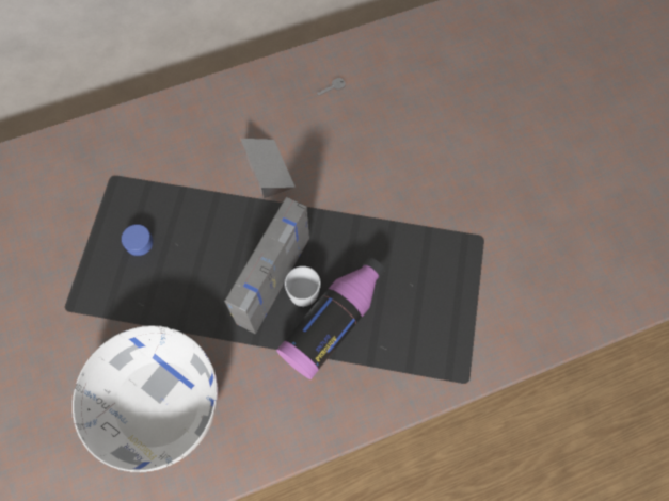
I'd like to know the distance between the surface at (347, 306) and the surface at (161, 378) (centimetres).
27 centimetres.

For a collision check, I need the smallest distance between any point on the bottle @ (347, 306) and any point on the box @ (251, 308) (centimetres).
4 centimetres.

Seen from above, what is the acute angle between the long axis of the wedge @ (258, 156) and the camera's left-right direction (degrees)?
67°.

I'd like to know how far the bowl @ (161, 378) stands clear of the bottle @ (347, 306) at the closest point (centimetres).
9 centimetres.

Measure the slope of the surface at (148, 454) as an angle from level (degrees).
43°.

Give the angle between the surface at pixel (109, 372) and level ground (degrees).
51°.

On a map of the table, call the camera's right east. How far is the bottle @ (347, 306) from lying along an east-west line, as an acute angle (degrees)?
51°.

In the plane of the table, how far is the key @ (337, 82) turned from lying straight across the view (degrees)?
30°.

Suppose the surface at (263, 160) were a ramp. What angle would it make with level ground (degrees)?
36°.

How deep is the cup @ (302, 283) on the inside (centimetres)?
4 centimetres.

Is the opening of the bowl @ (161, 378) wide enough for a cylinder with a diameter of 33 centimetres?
No.

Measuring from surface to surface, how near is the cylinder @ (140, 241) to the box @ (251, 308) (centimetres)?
17 centimetres.

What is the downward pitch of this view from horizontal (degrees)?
68°.

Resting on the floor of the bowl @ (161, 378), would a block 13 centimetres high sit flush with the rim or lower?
No.

